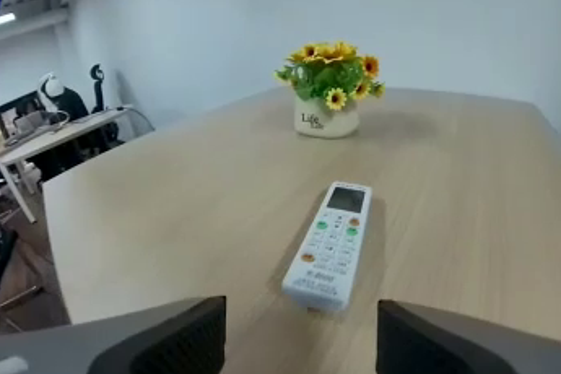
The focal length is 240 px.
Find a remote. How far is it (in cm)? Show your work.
Position in the image: (330, 243)
Edge pixels: (305, 239), (360, 251)
Size in pixels = √((360 - 305)² + (251 - 239)²) = 56 px
Actual size ≈ 4.2 cm
Distance = focal length × actual size / size in pixels = 240 × 4.2 / 56 = 18.0 cm
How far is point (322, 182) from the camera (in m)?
0.287
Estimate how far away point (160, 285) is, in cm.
17.0
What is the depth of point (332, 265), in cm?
15.9
